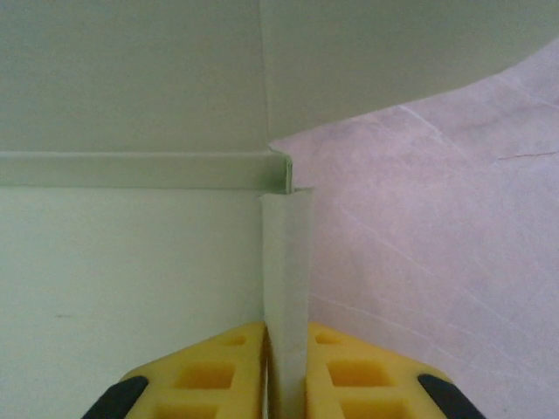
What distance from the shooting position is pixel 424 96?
0.098 m

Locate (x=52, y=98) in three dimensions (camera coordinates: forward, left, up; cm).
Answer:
(9.8, 6.4, 3.3)

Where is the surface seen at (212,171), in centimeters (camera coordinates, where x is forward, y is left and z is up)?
(10.0, 1.8, 1.1)

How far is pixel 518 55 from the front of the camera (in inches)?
3.80

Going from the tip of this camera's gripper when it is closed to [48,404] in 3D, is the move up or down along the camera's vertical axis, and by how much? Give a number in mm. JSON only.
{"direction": "down", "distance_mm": 27}

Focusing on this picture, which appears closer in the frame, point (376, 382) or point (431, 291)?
point (376, 382)

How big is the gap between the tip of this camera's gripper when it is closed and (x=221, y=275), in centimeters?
2.6

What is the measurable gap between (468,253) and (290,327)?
0.066m

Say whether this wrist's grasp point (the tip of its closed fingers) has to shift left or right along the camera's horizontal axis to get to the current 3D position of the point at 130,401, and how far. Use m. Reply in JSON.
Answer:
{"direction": "left", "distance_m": 0.026}

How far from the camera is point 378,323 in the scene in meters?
0.103

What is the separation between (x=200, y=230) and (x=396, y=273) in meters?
0.060

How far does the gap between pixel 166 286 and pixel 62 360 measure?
0.042 m

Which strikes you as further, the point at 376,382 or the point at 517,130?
the point at 517,130

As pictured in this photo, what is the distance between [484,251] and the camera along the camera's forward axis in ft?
0.331

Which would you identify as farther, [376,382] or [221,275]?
[221,275]

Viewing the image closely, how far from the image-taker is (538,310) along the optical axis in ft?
0.333

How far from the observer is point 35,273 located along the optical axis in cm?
10.6

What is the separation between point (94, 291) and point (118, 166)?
0.131ft

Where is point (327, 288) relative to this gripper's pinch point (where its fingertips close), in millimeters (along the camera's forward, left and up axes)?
(10, -14, 12)

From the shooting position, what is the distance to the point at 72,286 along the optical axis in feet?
0.347

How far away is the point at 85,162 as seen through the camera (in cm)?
10.1

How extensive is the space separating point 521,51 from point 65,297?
153 millimetres

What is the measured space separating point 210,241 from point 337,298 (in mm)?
42

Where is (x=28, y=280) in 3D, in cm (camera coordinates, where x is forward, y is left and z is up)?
(10.6, 7.7, -2.2)

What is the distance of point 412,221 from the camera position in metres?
0.101
